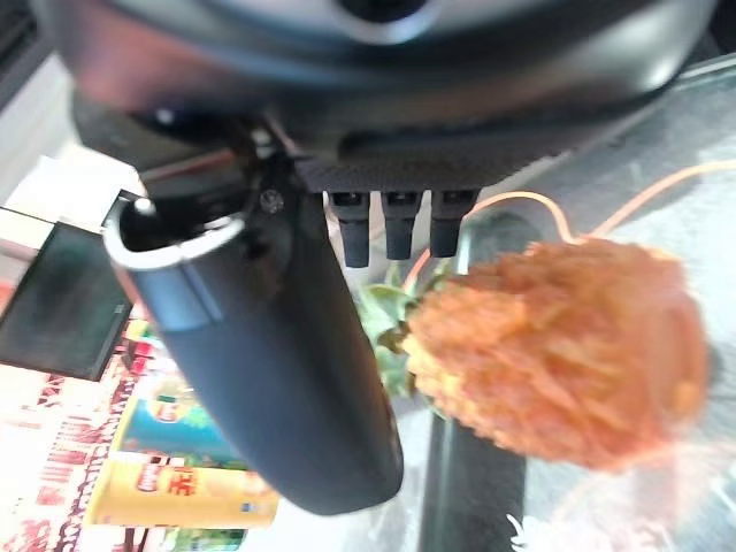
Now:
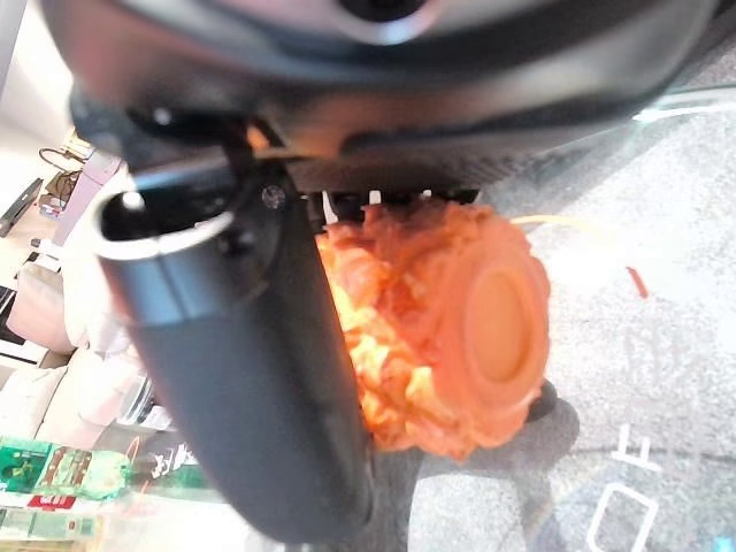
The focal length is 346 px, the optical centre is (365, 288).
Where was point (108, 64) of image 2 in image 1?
on the gripper
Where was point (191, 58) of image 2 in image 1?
on the gripper
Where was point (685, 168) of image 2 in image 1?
out of view
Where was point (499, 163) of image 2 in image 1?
on the gripper
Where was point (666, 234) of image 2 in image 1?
out of view
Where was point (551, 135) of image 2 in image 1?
on the gripper
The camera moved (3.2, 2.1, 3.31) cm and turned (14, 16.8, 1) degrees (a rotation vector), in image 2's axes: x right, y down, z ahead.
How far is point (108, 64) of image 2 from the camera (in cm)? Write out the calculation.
Same point in image 1: it moves with the camera, so can't triangulate
Estimated depth ≈ 4.8 cm
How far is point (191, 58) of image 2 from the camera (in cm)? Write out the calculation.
Same point in image 1: it moves with the camera, so can't triangulate
Estimated depth ≈ 4.8 cm
